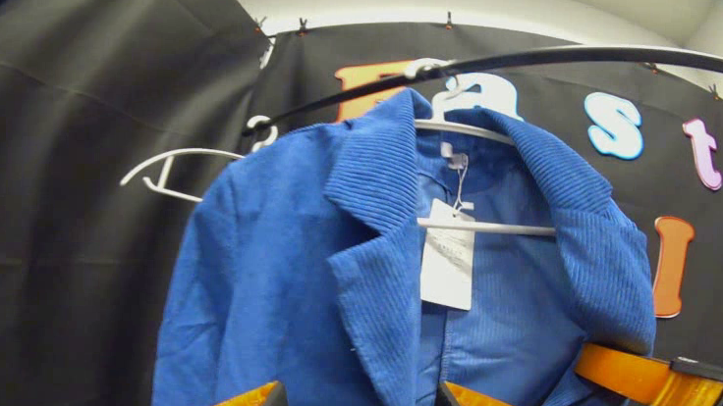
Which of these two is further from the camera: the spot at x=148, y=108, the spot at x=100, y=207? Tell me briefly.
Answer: That's the spot at x=148, y=108.
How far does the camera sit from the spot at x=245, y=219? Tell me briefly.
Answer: Depth: 0.242m.
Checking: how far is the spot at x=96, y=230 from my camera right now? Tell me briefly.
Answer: Roughly 0.503m from the viewpoint.
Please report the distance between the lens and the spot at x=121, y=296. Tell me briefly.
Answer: 0.558m, roughly.
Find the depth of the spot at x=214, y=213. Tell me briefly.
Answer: About 0.246m from the camera.
